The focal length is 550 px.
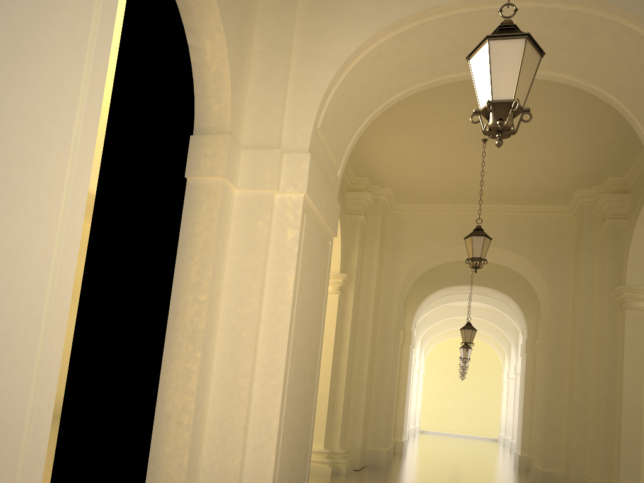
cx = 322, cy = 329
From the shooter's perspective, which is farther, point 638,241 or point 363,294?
point 363,294

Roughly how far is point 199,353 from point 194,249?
1015 millimetres

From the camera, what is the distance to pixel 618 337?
10.9 m

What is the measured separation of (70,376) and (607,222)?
10757 mm

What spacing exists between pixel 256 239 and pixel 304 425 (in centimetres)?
215

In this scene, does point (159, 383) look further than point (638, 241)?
No

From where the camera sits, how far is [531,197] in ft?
41.6

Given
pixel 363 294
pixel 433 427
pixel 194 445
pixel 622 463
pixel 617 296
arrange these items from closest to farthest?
pixel 194 445
pixel 622 463
pixel 617 296
pixel 363 294
pixel 433 427

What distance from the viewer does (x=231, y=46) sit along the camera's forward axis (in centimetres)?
533

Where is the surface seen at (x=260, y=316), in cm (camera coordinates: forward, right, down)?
(546, -61, -13)

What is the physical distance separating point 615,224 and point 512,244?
2.55 meters

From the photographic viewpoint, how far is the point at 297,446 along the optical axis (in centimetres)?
596

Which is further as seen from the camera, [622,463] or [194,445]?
[622,463]

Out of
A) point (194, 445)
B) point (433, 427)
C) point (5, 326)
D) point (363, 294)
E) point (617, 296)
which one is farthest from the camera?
point (433, 427)

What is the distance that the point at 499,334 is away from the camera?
98.0 ft

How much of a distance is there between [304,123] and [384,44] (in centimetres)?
125

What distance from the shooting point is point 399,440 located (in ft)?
58.1

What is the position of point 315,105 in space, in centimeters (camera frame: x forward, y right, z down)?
(569, -7, -231)

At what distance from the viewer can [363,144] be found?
35.8 ft

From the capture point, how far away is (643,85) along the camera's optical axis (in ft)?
18.6

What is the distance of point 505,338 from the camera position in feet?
97.7

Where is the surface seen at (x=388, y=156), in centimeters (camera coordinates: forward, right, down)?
(1133, 138, -356)

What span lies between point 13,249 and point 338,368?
10224 mm
